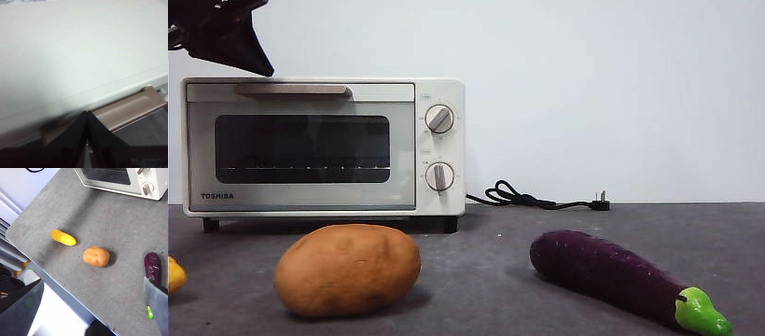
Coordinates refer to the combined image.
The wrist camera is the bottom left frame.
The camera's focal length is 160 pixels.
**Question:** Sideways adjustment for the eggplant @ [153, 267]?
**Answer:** 146 millimeters right

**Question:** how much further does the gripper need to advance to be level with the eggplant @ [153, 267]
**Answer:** ~243 millimeters

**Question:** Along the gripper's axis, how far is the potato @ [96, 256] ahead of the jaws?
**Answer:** ~322 millimeters

